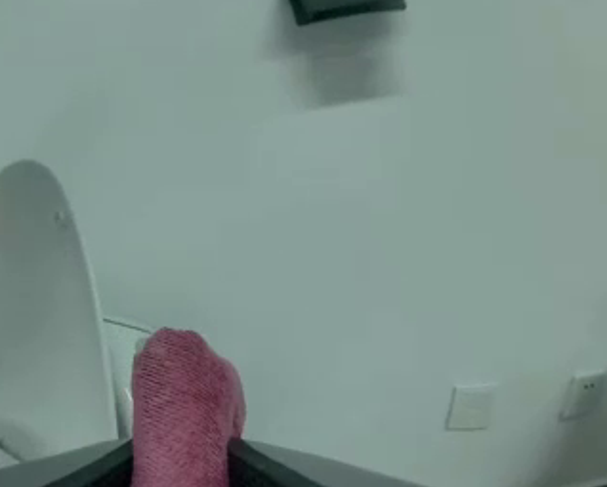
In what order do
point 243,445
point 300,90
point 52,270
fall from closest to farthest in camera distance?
point 243,445
point 52,270
point 300,90

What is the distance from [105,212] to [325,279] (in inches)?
17.97

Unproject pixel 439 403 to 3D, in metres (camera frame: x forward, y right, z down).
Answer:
(0.486, 0.262, 0.266)

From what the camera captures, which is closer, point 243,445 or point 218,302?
point 243,445

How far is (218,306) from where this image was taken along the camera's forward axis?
513 mm

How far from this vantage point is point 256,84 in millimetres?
457

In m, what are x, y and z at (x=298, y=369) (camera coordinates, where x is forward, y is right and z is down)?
(0.512, 0.001, 0.228)

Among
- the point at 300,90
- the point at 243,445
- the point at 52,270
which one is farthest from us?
the point at 300,90

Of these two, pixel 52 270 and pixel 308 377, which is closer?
pixel 52 270

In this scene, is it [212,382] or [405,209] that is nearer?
[212,382]

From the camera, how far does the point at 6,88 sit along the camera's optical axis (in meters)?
0.485

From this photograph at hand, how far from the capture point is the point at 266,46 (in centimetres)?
44.8

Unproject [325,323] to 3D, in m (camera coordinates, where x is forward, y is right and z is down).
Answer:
(0.498, 0.041, 0.134)

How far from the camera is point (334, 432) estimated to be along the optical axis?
517 millimetres

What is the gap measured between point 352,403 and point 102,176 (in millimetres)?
670

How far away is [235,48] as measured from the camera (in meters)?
0.451

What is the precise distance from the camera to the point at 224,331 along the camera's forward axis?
51.8 cm

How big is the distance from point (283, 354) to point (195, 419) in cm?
47.1

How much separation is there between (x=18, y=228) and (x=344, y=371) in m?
0.536

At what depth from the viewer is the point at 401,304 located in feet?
1.575

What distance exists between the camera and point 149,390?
0.068 metres

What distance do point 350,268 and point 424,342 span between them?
6.94 inches

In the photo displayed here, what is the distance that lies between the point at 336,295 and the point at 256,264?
0.142m
